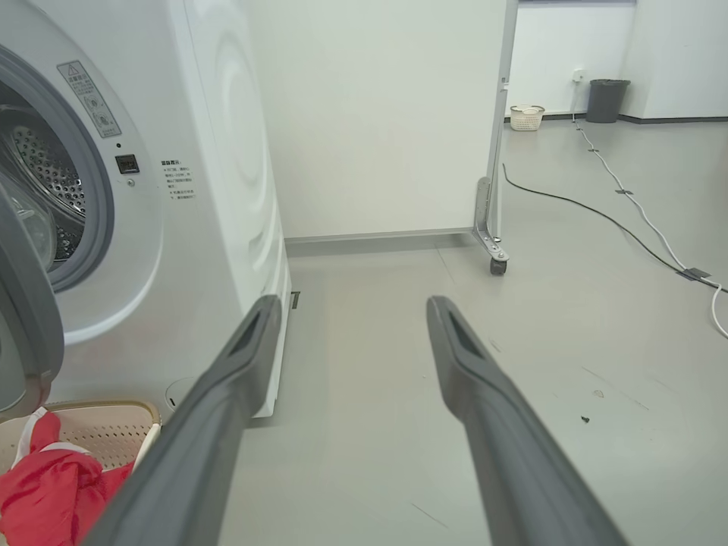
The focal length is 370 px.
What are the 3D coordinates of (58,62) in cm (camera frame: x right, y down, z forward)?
(-30.6, -21.1, 33.8)

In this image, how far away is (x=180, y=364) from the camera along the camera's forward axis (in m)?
0.54

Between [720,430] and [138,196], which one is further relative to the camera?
[720,430]

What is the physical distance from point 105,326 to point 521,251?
107.4cm

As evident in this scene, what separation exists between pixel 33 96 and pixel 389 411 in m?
0.65

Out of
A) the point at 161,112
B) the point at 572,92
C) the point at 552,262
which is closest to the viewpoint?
the point at 161,112

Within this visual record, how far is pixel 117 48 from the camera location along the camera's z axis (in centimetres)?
32.8

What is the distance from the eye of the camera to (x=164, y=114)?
0.36m

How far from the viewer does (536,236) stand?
1233 millimetres

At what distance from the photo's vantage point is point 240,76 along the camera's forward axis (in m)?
0.56

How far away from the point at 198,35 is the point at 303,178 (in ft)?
1.87

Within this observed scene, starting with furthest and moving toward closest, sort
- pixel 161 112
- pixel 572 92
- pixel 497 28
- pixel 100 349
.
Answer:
pixel 572 92 > pixel 497 28 > pixel 100 349 > pixel 161 112

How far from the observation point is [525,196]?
1.56 m

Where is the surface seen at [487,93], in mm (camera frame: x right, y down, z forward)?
(272, -397, 839)

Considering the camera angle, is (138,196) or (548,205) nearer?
(138,196)

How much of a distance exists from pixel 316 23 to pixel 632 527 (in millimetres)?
981

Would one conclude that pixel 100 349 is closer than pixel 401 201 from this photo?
Yes

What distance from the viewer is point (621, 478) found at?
53.9 centimetres

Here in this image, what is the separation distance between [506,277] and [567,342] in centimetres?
27.4

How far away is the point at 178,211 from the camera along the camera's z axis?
41.9 centimetres

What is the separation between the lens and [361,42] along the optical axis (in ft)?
2.54

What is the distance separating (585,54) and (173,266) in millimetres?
3619

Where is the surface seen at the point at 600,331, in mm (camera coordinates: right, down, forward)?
(497, 124, 817)
